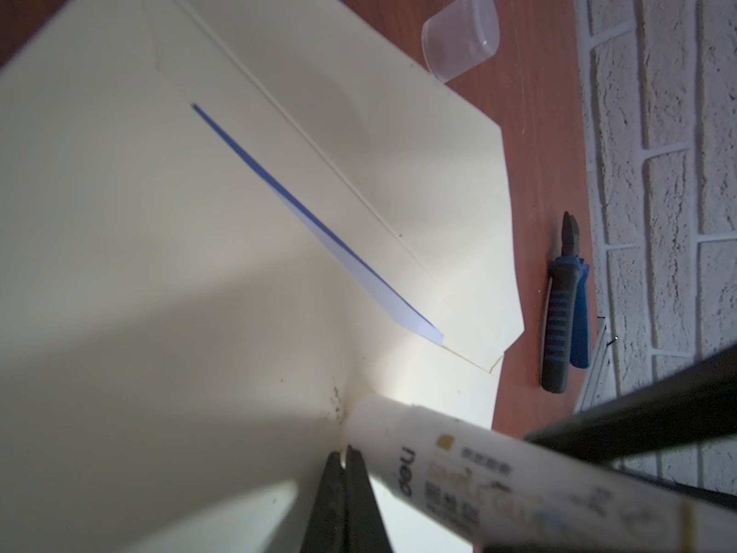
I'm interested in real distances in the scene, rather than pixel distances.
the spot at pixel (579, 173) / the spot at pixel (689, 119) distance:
14.3 cm
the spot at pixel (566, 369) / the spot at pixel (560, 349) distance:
1.5 cm
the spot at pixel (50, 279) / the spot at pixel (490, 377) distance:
19.5 cm
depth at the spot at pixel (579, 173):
40.7 cm
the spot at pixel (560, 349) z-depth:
25.8 cm
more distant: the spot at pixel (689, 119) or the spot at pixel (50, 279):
The spot at pixel (689, 119)
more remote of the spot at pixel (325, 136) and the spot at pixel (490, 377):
The spot at pixel (490, 377)
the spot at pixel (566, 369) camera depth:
25.6 cm
